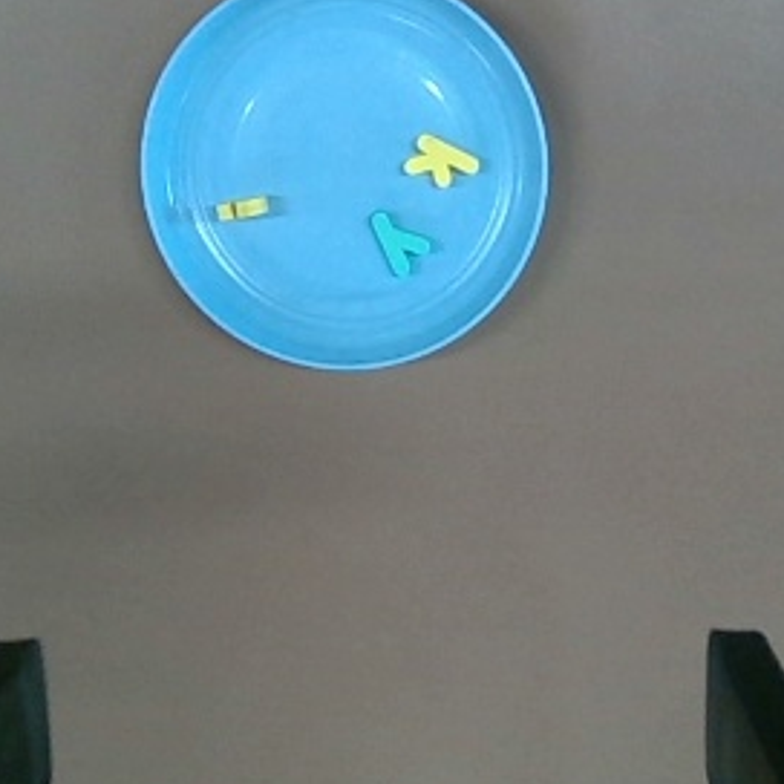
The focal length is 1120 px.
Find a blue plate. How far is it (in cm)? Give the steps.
Position in the image: (344, 243)
Edge pixels: (139, 167), (546, 167)
Apparent size = 546 - 139 = 407 px
Real size ≈ 19.7 cm
Distance = focal length * real size / apparent size = 1120 * 19.7 / 407 = 54.2 cm
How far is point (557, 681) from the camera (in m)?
0.602
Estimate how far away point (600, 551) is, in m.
0.593
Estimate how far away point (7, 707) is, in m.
0.137
